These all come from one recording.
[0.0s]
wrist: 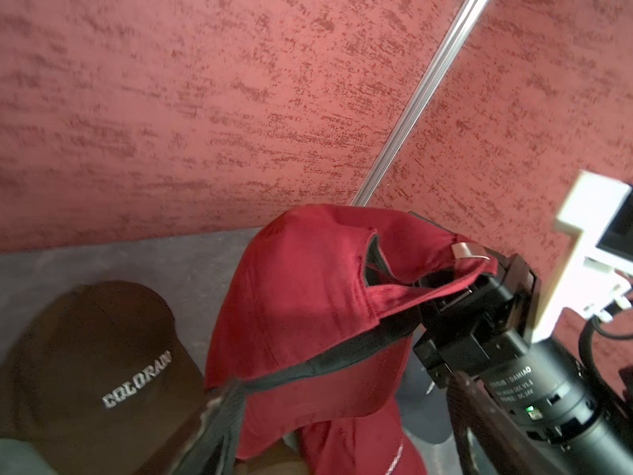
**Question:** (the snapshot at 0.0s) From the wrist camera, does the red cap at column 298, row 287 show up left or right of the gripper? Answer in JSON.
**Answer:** {"answer": "left"}

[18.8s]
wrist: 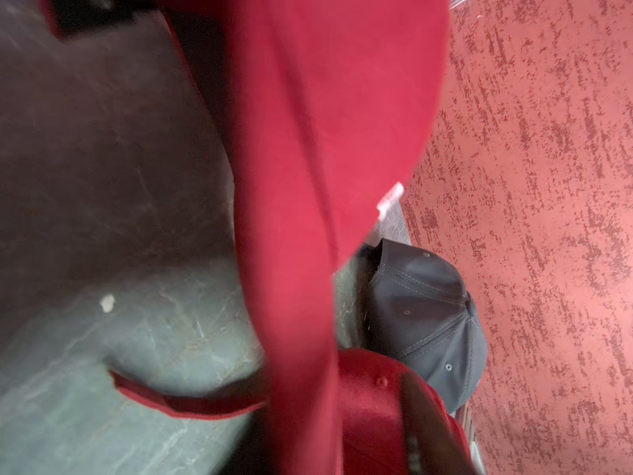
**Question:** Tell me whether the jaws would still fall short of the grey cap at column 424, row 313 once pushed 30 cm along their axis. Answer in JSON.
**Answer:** {"answer": false}

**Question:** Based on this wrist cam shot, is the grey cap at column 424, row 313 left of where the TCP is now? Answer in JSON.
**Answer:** {"answer": false}

